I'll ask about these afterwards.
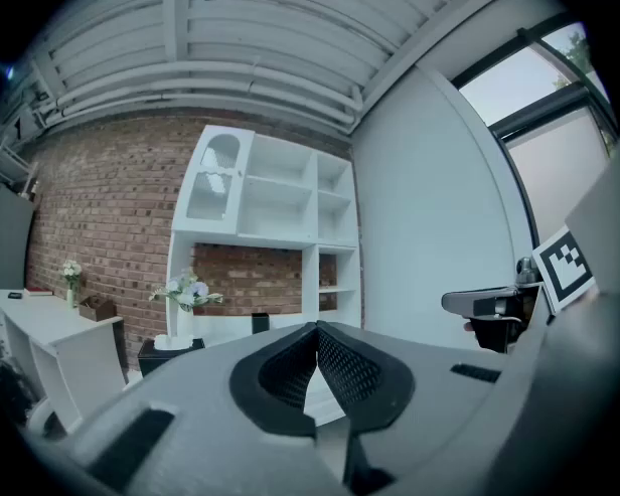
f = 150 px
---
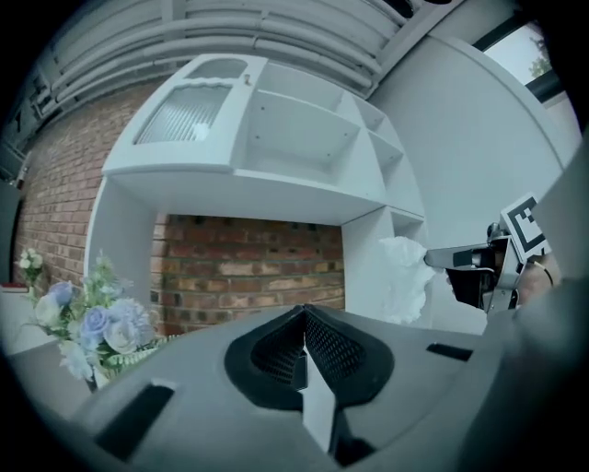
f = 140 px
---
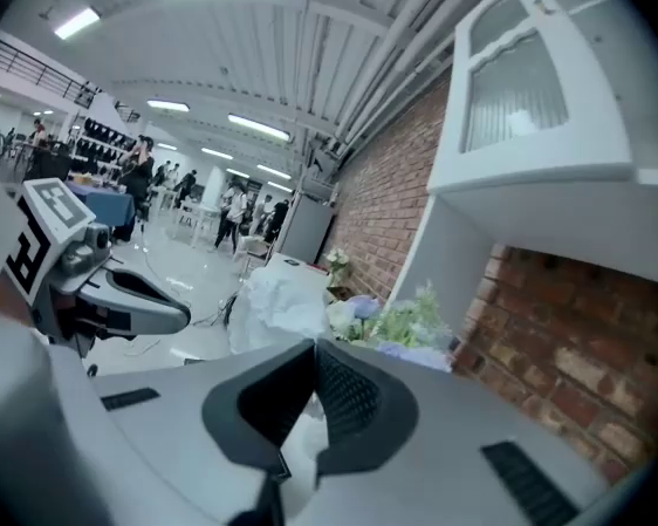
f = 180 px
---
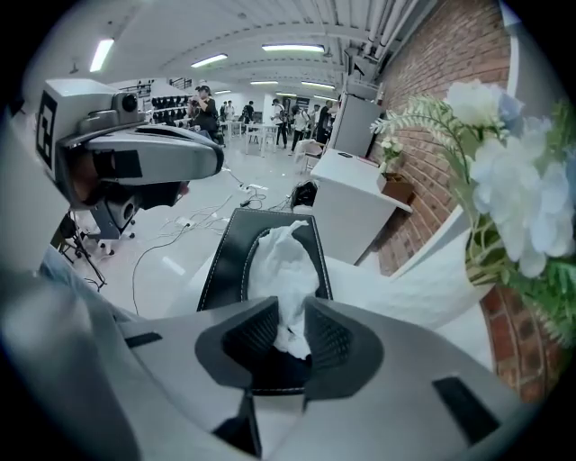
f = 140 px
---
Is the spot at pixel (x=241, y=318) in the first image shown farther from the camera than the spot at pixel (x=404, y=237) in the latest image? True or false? True.
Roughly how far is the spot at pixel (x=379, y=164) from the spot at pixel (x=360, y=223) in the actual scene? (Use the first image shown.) About 56.3 centimeters.
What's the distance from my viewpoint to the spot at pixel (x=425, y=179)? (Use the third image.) About 77.8 centimeters.
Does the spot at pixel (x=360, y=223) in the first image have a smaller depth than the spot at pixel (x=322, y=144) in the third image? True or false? True.
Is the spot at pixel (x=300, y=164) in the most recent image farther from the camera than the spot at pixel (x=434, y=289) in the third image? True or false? True.
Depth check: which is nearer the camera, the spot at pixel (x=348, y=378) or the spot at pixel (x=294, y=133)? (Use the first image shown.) The spot at pixel (x=348, y=378).
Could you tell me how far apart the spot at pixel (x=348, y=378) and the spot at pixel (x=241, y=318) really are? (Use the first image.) About 89.8 centimeters.
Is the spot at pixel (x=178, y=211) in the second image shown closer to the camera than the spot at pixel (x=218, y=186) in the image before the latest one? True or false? True.
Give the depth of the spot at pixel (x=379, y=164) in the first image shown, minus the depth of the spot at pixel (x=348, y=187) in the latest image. 49.8 centimeters.
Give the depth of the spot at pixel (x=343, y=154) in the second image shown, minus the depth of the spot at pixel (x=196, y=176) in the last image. 43.7 centimeters.
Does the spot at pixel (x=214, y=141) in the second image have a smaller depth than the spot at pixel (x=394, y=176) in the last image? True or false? True.
